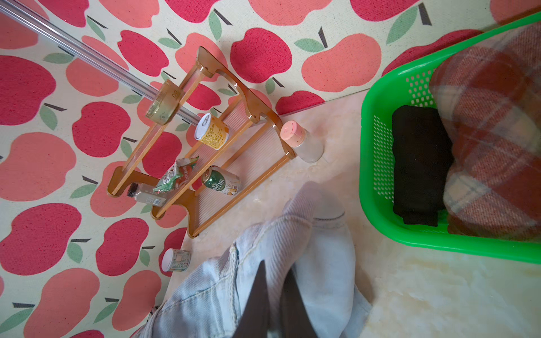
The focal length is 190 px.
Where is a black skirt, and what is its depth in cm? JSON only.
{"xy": [419, 163], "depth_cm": 28.0}
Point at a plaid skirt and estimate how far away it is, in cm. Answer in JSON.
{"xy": [491, 131], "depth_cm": 21.4}
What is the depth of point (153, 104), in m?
0.409
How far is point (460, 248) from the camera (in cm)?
20.0
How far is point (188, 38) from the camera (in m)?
0.503
